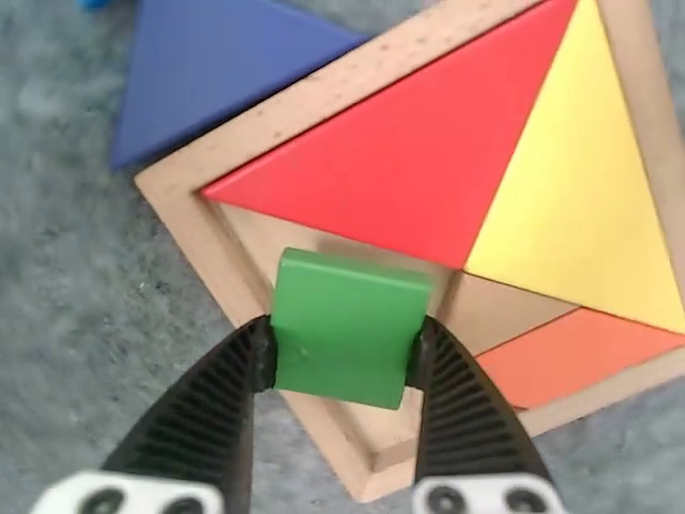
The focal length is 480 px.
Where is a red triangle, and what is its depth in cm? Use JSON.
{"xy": [400, 174], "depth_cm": 12.3}
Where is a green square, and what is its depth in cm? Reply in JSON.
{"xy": [346, 316], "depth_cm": 11.8}
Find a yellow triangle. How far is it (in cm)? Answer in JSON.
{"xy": [572, 230], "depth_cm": 13.0}
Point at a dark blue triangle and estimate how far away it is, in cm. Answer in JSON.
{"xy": [210, 58], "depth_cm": 11.3}
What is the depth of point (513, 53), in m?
0.114
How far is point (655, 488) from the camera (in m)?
0.177
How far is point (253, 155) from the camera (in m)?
0.121
